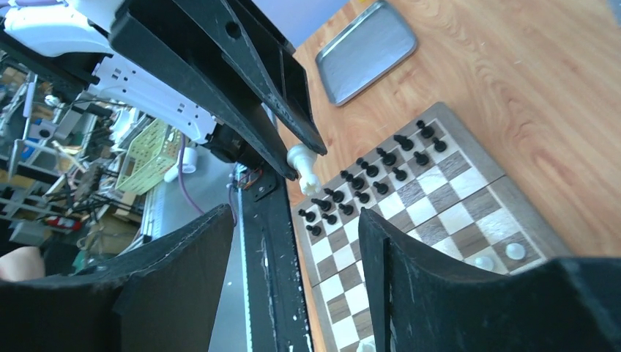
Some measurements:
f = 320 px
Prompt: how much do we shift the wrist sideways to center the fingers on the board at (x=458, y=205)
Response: Right 0.180 m.

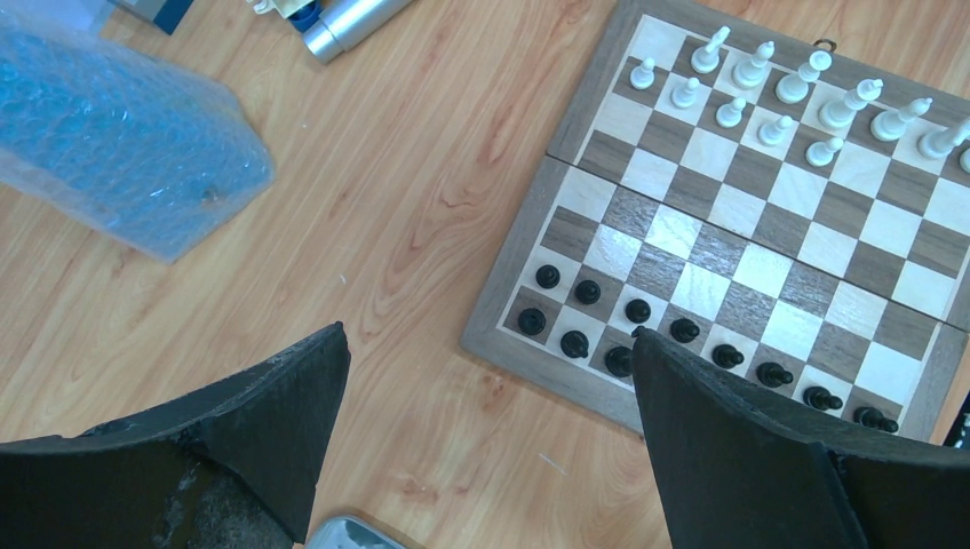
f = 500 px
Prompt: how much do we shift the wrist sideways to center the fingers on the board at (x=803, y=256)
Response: Right 0.200 m.

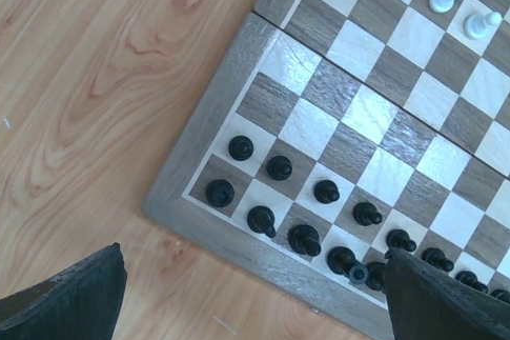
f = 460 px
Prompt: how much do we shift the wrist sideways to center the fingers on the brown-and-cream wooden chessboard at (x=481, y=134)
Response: Right 0.153 m.

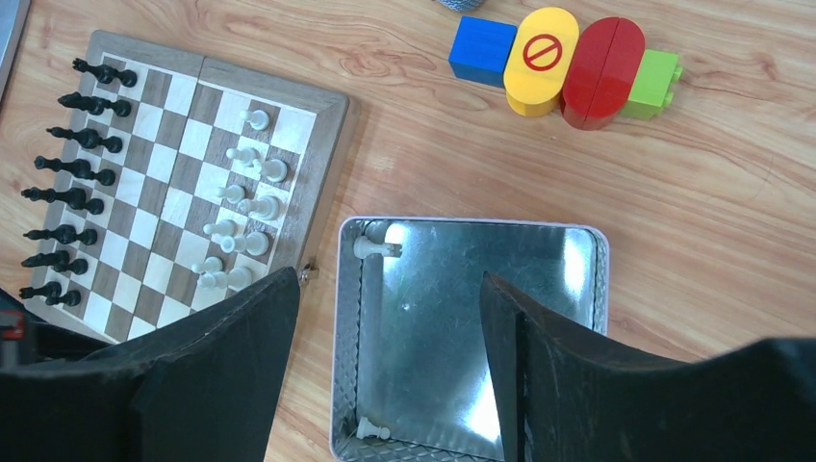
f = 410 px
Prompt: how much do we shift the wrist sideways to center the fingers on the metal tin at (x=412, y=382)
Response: Right 0.012 m.

